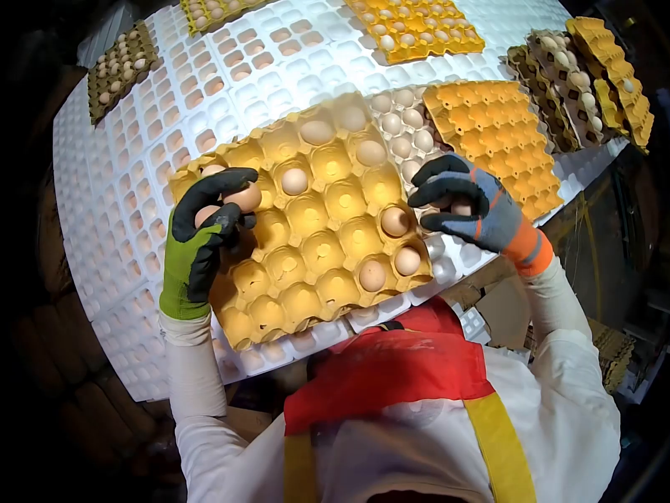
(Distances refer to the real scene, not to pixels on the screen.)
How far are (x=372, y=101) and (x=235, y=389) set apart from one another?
1509mm

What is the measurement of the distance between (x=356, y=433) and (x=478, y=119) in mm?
528

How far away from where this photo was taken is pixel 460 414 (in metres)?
0.164

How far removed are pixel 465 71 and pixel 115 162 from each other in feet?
3.032

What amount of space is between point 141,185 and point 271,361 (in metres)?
0.522

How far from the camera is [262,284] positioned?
1.146 feet

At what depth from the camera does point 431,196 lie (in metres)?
0.235

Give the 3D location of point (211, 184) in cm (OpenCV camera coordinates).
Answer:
(-11.1, -6.0, 20.6)

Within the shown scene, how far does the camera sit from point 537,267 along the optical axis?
8.15 inches

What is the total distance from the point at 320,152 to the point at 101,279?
27.67 inches

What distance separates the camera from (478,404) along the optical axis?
16.3 cm

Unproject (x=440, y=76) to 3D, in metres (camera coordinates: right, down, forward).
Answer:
(0.244, -0.395, 0.449)

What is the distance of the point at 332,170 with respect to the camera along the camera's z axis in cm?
33.5

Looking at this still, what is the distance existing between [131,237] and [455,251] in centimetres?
74.0

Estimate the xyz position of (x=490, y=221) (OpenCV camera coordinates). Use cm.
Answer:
(14.9, -2.7, 21.1)

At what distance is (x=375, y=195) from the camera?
13.26 inches

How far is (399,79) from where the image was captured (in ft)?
1.613

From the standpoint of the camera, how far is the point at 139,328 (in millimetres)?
505
